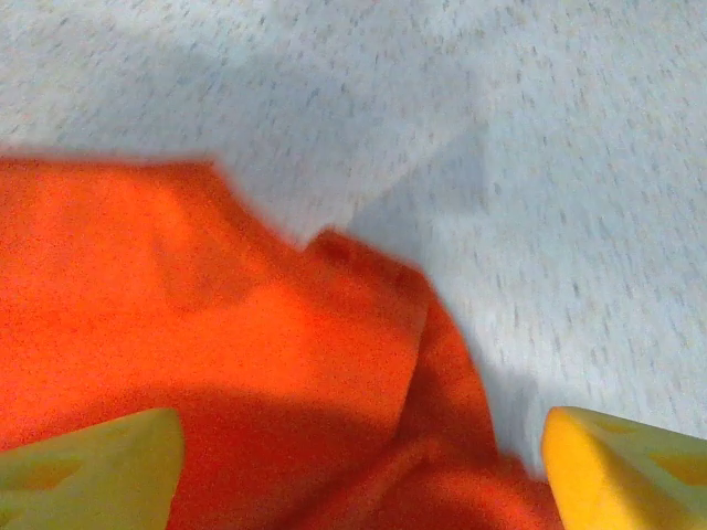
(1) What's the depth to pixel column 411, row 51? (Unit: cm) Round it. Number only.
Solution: 27
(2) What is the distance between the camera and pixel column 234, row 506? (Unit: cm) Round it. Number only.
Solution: 19
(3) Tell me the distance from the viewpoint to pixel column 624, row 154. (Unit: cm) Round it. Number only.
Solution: 25
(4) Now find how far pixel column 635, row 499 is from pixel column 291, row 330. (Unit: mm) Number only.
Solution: 165
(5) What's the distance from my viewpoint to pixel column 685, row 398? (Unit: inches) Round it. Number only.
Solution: 9
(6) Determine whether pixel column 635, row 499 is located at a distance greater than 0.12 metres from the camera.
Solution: no
